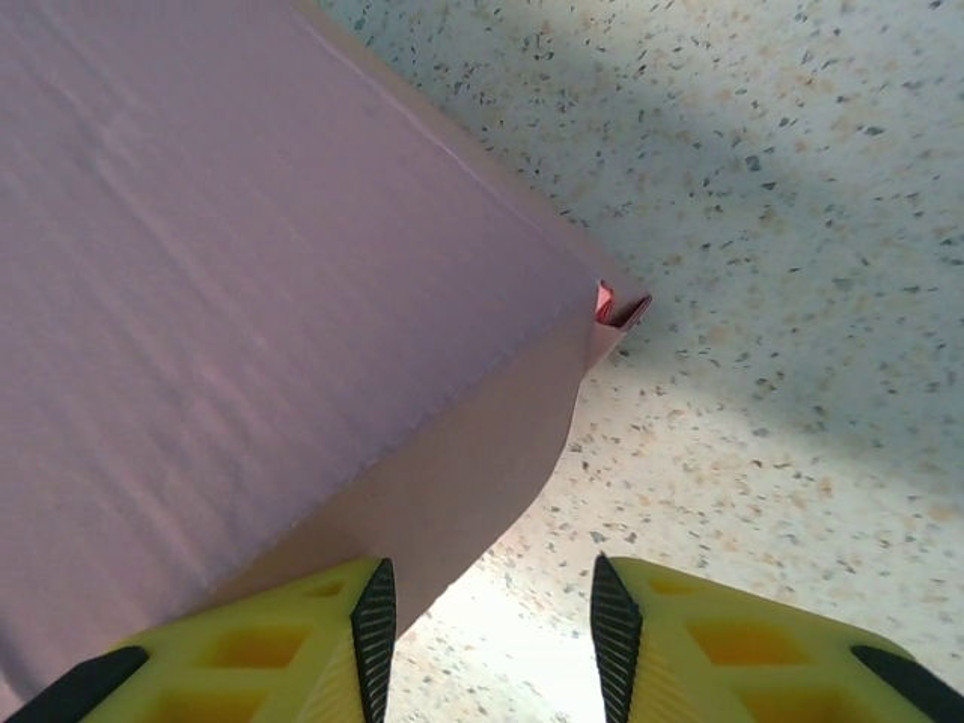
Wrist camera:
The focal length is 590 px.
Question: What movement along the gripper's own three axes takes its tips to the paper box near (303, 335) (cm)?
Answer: Your fingertips get to the paper box if you move the hand 3 centimetres to the left, 4 centimetres up and 1 centimetre forward.

